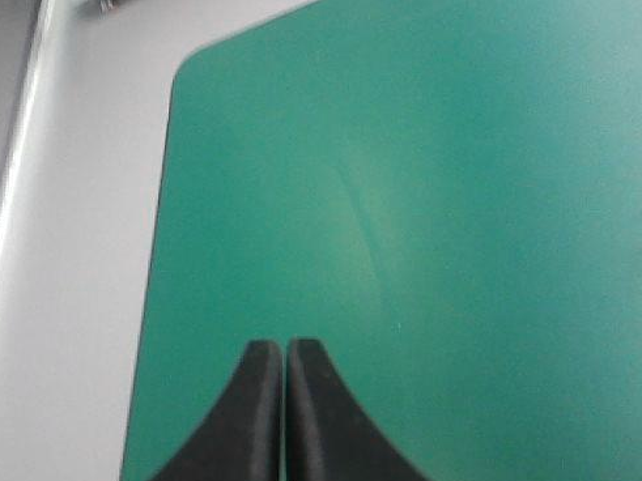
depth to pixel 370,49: 16.9 in
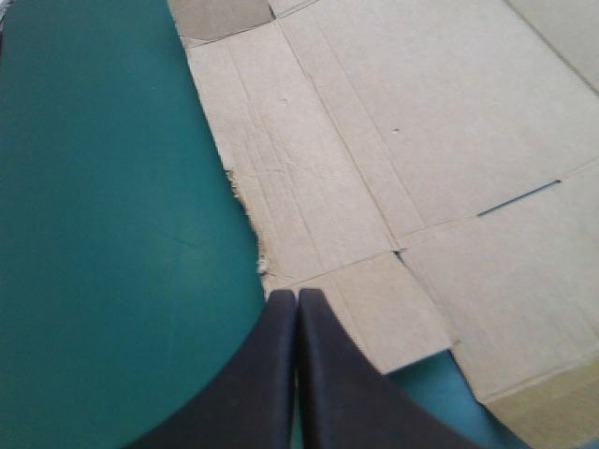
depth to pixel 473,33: 14.8 in
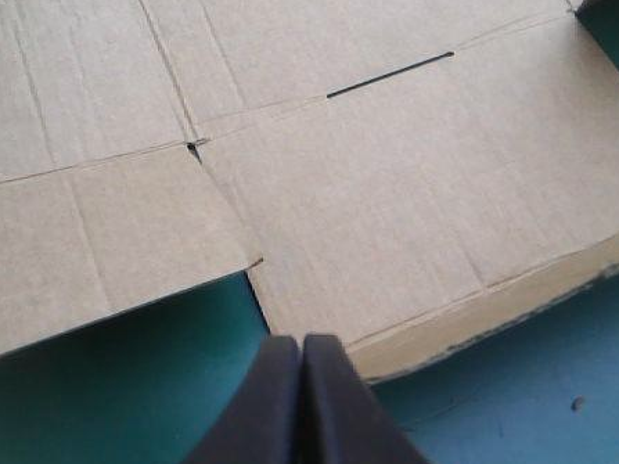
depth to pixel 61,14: 11.1 in
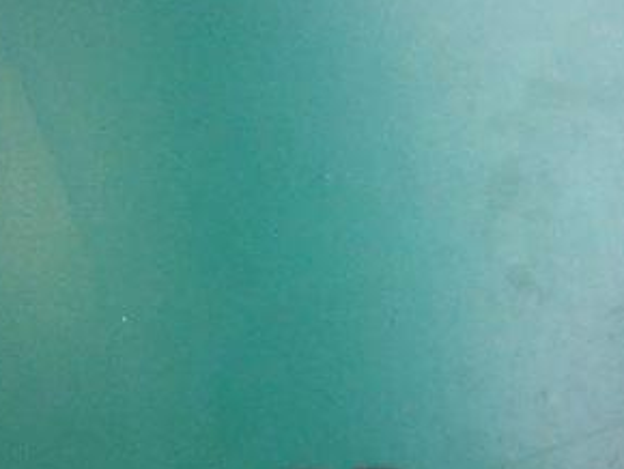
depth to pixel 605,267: 11.7 in
